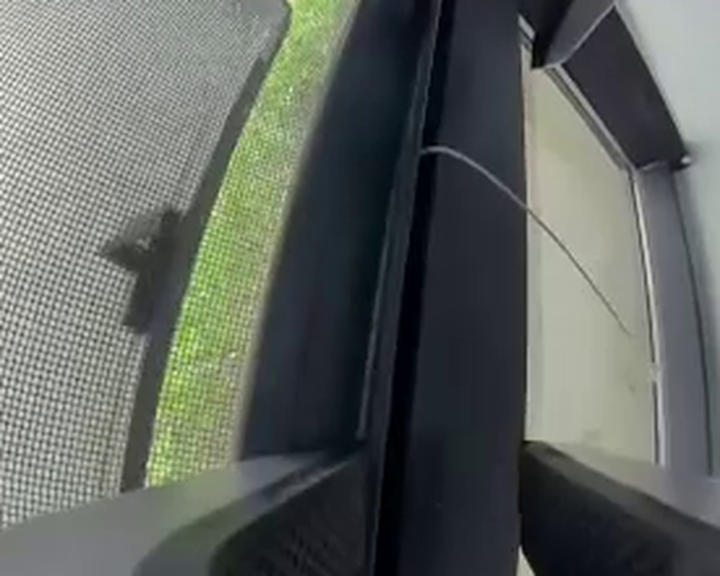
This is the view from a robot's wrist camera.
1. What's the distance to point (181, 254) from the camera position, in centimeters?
Its depth is about 37.6 centimeters.
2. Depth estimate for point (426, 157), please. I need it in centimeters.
Roughly 12.3 centimeters from the viewpoint.
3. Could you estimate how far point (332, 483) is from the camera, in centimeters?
The depth is 8.0 centimeters.
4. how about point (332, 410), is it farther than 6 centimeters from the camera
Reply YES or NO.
YES.
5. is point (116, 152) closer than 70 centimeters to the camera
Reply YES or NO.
YES.
